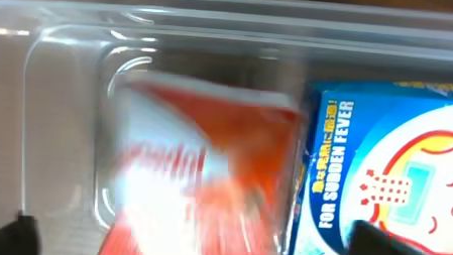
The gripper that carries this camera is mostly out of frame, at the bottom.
(1) hand lined up w/ the red box located at column 196, row 187 to within 39mm?
Solution: yes
(2) Is the separation between the blue carton located at column 419, row 167 and the tool tip below 70mm?
Solution: no
(3) how far do I still have to push forward to be even with the red box located at column 196, row 187
(Unit: millimetres) Just the number.
Solution: 53
